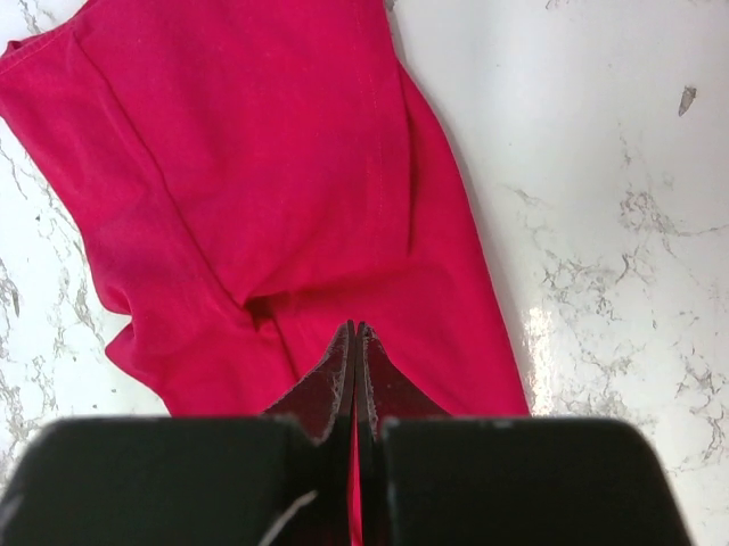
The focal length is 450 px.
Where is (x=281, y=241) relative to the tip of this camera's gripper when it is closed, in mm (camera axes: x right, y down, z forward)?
(-42, -38, 92)

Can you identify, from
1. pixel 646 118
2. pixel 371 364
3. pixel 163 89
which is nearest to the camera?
pixel 371 364

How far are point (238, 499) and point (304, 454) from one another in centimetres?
1.2

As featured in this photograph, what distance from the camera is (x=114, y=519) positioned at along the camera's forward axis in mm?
30

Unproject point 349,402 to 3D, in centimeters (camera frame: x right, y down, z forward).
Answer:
(-0.3, 2.5, 8.6)

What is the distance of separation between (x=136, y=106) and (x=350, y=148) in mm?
137

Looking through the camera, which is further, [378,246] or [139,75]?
[139,75]

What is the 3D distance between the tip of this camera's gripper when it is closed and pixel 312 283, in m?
0.100

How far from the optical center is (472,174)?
0.230m

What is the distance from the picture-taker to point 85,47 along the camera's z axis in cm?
26.7

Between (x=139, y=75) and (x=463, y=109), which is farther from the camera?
(x=139, y=75)

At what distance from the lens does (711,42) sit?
19.6 cm

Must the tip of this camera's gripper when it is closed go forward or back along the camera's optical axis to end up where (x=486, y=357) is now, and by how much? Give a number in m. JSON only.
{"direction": "forward", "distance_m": 0.080}

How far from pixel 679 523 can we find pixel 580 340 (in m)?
0.215

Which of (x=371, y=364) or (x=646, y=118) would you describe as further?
(x=646, y=118)

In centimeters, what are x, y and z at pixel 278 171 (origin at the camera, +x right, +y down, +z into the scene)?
(-4.5, -5.6, 24.2)

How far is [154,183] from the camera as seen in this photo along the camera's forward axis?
263mm

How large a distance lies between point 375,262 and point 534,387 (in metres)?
0.107

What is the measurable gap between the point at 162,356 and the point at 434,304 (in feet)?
0.510

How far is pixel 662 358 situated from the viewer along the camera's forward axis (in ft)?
0.707

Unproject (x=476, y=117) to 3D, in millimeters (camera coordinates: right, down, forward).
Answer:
(58, -80, 226)

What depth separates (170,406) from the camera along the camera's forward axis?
0.892 feet

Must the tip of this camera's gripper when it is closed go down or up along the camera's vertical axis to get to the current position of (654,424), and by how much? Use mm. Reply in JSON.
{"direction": "down", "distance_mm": 55}

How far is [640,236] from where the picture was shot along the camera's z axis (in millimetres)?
212

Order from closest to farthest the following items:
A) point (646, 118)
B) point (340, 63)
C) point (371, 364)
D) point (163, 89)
point (371, 364) → point (646, 118) → point (340, 63) → point (163, 89)

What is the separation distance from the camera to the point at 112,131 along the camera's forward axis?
27.1cm

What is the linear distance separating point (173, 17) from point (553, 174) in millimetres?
225
